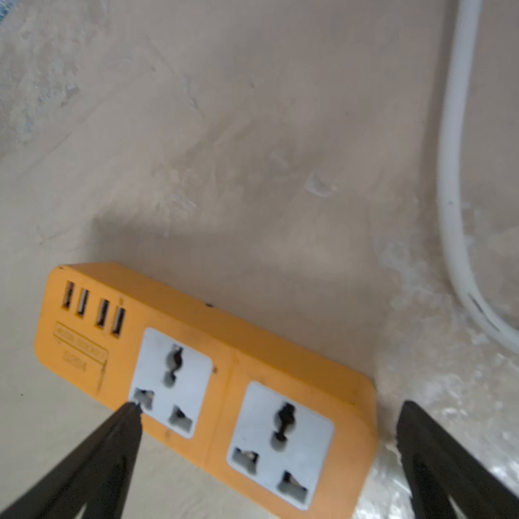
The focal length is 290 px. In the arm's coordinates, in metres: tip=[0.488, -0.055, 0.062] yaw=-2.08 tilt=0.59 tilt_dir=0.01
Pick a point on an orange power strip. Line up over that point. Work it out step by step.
Orange power strip: at (254, 360)
Where the gripper would land: (283, 404)
Offset right in the picture ≈ -0.011 m
Offset up in the picture ≈ 0.014 m
Picture right, in the arm's axes = (cos(yaw), sin(yaw)) = (cos(-2.08), sin(-2.08)) = (-0.487, -0.873)
Picture up, in the arm's axes = (-sin(yaw), cos(yaw)) = (0.873, -0.487)
Move = offset right * picture right + offset up * picture up = -0.011 * (-0.487, -0.873) + 0.014 * (0.873, -0.487) = (0.018, 0.003) m
Target = tip + move = (0.488, -0.055) + (0.018, 0.003) = (0.506, -0.052) m
Distance to move = sqrt(0.018^2 + 0.003^2) = 0.018 m
Lined up before the move (within 0.02 m)? 0.018 < 0.02, so yes
